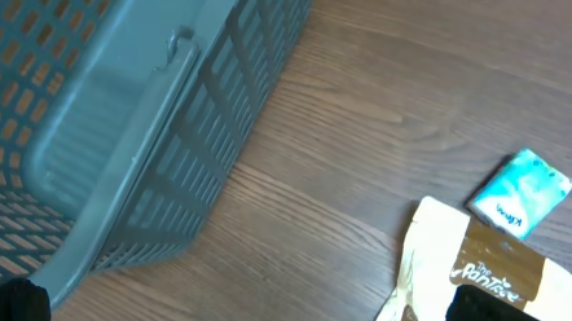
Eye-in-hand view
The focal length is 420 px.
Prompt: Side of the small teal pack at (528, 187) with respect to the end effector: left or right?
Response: Easy: right.

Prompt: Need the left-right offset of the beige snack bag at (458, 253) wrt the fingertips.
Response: 18.5 cm right.

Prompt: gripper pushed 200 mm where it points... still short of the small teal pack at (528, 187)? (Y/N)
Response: Y

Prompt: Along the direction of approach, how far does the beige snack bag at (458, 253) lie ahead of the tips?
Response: Roughly 21.5 cm.

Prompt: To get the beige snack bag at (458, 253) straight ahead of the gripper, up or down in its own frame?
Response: To aim directly at the beige snack bag at (458, 253), the end effector must shift, in its own frame, down.

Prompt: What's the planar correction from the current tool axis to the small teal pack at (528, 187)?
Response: It's 25.8 cm right and 12.0 cm down in the gripper's frame.

